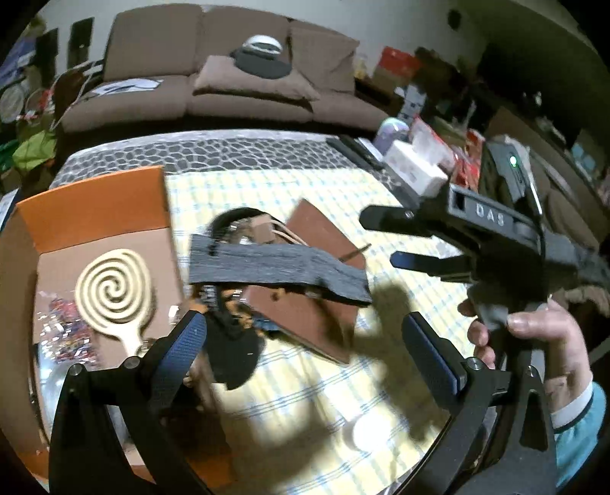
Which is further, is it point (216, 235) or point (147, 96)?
point (147, 96)

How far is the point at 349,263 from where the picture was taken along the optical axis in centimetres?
31.7

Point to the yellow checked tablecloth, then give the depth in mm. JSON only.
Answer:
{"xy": [305, 385], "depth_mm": 208}

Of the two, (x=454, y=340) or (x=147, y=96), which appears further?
(x=147, y=96)

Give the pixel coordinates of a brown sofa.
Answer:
(152, 47)

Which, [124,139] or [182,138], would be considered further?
[124,139]

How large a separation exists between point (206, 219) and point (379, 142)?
628 mm

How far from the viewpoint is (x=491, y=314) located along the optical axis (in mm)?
115

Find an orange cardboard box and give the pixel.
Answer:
[95, 201]

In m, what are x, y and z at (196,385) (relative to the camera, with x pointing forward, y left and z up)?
(0.164, 0.094, -0.122)

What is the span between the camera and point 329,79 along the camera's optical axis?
134.7 cm

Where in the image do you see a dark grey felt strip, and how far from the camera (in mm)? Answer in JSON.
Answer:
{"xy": [275, 268], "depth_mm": 223}

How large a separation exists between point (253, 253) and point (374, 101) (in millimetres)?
1701

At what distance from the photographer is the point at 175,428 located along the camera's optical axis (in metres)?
0.138

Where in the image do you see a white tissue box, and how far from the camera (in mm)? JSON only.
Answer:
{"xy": [415, 167], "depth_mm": 541}

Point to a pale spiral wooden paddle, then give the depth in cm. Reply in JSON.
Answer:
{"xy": [114, 293], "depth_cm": 17.0}

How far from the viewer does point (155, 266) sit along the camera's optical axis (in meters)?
0.239

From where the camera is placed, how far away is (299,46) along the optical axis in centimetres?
113.7

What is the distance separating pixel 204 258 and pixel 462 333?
1.305 feet

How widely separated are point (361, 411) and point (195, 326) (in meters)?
0.208

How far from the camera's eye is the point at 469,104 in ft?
6.744

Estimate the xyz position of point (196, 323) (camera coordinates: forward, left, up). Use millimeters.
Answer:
(98, 50, -36)

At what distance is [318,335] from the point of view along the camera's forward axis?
22.8 centimetres
